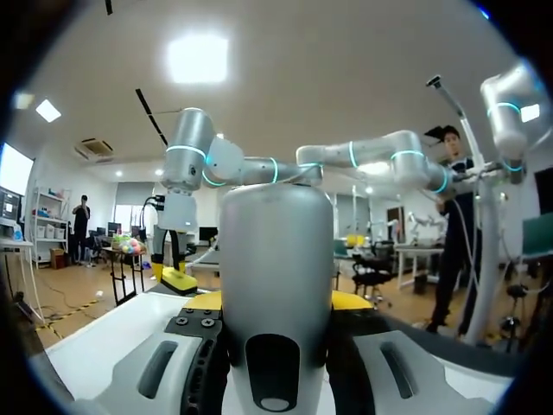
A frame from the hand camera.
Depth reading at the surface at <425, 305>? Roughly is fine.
1601 millimetres
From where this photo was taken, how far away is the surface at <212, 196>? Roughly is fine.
4898 millimetres
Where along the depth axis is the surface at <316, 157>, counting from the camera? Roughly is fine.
672 millimetres
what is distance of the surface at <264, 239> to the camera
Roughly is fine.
65 millimetres
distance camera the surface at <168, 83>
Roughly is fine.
1429 millimetres
